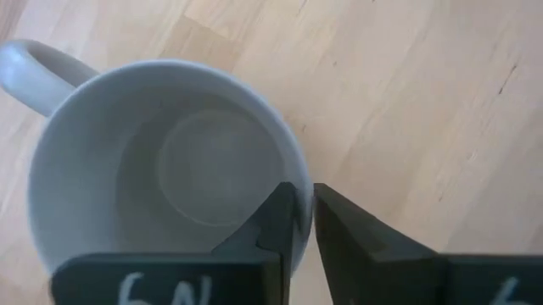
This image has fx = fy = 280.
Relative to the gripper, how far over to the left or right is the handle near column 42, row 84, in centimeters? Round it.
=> left by 9 centimeters
